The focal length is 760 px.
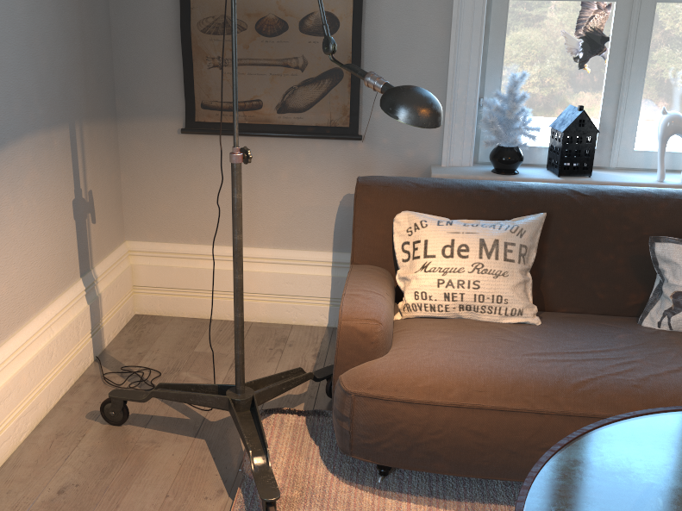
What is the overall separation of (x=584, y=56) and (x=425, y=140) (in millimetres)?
716

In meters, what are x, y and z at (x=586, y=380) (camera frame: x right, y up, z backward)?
(0.70, -0.36, -2.21)

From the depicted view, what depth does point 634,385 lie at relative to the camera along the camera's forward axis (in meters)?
2.19

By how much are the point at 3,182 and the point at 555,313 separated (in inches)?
75.5

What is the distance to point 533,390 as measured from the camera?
2186 mm

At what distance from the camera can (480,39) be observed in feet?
10.2

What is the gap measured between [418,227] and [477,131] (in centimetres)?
86

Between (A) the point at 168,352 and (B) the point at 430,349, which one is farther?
(A) the point at 168,352

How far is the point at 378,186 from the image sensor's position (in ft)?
9.07

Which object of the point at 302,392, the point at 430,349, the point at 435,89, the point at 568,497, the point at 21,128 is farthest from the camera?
the point at 435,89

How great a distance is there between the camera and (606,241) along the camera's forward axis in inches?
106

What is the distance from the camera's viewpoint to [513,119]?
309 cm

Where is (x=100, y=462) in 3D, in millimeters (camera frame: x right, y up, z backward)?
(-786, -676, -2469)

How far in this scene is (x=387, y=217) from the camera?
275 centimetres

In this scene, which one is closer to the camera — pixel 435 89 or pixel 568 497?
pixel 568 497

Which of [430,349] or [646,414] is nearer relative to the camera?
[646,414]

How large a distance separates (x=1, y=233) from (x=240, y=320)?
2.71ft

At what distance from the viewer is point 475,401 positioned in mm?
2181

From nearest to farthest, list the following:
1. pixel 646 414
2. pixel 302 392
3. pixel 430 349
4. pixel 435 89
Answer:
pixel 646 414 → pixel 430 349 → pixel 302 392 → pixel 435 89

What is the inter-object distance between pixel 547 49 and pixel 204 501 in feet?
7.20

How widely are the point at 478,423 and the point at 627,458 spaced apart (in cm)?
51

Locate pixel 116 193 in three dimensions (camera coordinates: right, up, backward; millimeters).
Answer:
(-1010, 280, -3409)

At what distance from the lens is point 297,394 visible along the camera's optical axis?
294 cm
